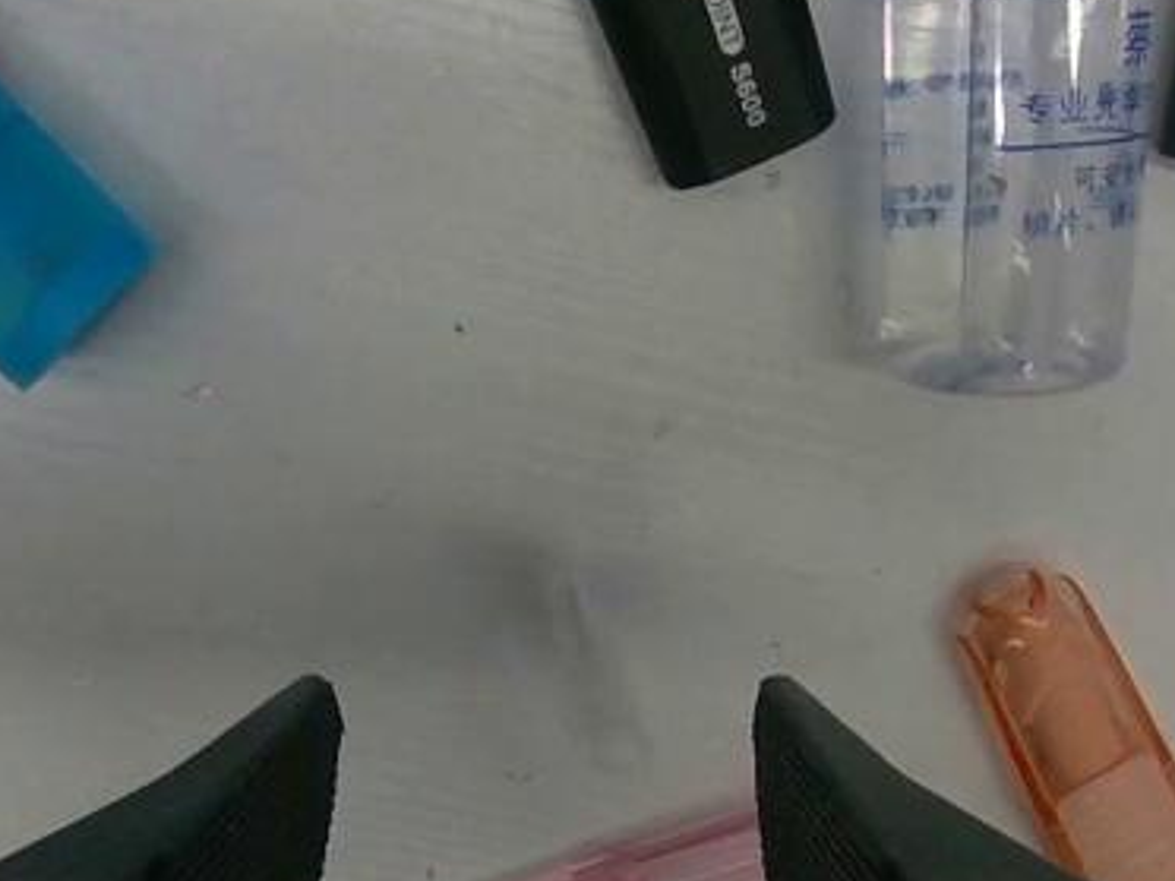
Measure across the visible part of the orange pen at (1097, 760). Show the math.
Physical span ≈ 2.3 cm
Edges: (1026, 796), (1156, 731)
Span in pixels = √((1156 - 1026)² + (796 - 731)²) = 145 px
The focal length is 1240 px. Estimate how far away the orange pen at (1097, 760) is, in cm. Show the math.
Distance from the camera = focal length · physical span / span in pixels = 1240 · 2.3 / 145 = 19.7 cm
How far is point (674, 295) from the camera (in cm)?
17.2
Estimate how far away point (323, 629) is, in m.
0.18
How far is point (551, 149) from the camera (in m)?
0.16
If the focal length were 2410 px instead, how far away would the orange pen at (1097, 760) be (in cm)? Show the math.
Distance from the camera = focal length · physical span / span in pixels = 2410 · 2.3 / 145 = 38.2 cm
